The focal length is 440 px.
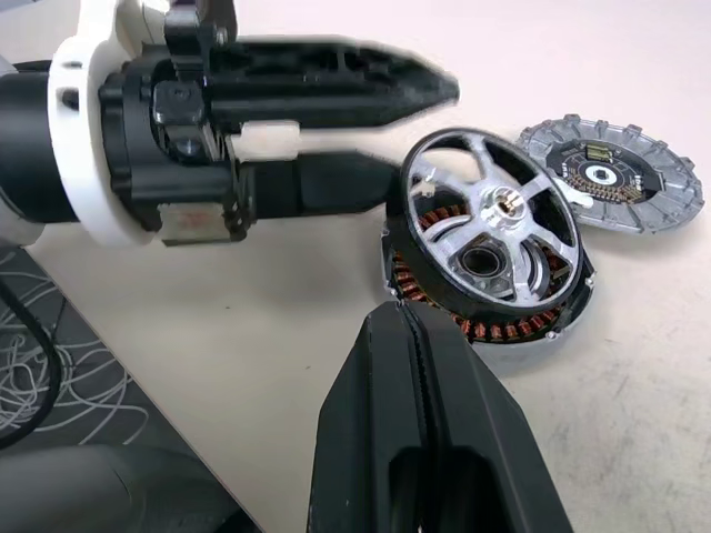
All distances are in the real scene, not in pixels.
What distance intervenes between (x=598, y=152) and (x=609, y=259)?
6.3 cm

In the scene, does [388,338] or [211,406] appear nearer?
[388,338]

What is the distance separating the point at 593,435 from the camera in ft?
0.535

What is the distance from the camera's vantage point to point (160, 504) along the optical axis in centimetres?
34.4

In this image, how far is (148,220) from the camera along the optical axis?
5.40 inches

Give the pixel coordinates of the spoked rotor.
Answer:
(489,228)

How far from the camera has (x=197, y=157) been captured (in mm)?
124

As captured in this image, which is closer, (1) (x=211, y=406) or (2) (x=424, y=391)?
(2) (x=424, y=391)

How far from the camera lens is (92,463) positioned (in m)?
0.341

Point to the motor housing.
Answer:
(522, 318)

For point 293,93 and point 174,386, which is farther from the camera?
point 174,386

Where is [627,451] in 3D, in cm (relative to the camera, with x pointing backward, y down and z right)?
(-15.9, 6.8, 10.1)

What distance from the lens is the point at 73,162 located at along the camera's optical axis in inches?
4.53

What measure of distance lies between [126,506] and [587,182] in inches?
14.84

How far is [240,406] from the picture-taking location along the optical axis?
0.569ft

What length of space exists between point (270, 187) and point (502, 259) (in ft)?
0.296

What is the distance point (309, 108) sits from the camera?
0.413 feet

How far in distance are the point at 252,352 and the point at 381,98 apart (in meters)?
0.114

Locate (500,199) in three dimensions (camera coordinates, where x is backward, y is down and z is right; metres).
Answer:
(-0.169, -0.026, 0.057)
